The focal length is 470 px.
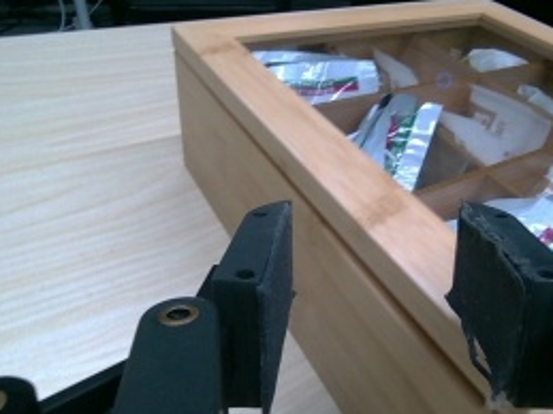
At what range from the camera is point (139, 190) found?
0.279 m

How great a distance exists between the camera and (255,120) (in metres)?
0.179

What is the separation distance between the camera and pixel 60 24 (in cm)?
192.1

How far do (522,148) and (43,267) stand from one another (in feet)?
0.774

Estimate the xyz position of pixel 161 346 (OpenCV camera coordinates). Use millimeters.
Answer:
(-15, 18, 63)

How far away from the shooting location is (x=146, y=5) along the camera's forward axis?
113.0cm

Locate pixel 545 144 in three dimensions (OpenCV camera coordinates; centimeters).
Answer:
(13.2, -3.1, 21.3)

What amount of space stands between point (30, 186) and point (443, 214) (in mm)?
225

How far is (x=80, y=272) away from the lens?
0.232 m

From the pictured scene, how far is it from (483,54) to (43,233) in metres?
0.274

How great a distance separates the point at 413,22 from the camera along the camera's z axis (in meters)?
0.295

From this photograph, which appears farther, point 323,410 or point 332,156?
point 323,410

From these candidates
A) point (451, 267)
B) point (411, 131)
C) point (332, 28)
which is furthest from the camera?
point (332, 28)

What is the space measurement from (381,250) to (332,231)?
0.095ft

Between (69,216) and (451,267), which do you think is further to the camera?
(69,216)

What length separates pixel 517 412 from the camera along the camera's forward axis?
0.085 meters

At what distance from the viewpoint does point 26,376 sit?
19.2 centimetres

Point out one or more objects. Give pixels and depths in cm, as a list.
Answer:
- box (238, 80): 20.0 cm
